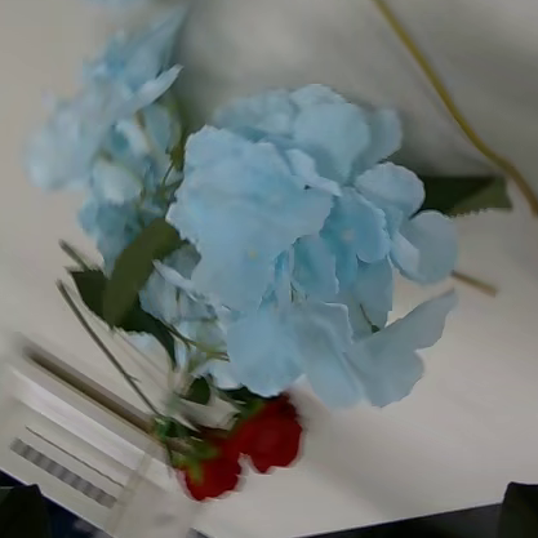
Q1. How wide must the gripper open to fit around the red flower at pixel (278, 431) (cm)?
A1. 6.4 centimetres

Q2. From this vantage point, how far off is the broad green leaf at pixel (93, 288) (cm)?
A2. 38.9 centimetres

